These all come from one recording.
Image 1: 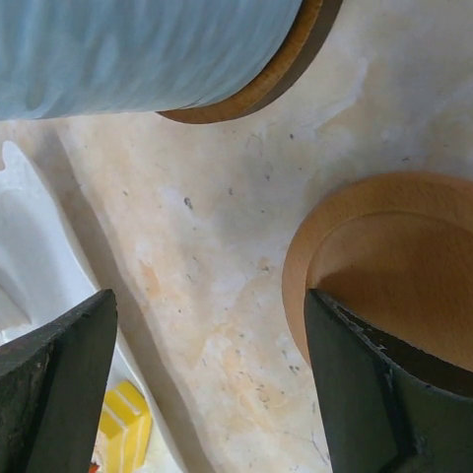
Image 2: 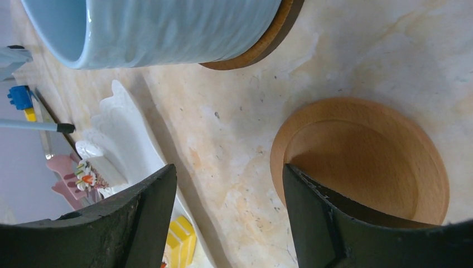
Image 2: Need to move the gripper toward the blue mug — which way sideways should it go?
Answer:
left
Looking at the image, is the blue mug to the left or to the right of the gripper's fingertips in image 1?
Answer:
left
